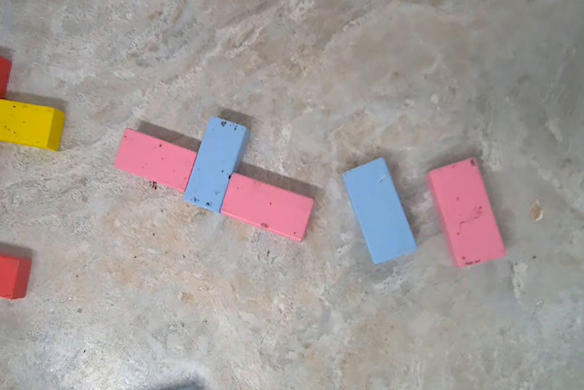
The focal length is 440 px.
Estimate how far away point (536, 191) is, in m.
0.284
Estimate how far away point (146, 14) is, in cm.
36.0
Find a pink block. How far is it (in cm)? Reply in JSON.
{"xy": [474, 243], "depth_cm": 27.6}
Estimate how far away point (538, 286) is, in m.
0.280
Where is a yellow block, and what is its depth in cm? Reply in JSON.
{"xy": [21, 123], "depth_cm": 36.0}
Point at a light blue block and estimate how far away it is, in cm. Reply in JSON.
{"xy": [221, 145], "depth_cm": 32.1}
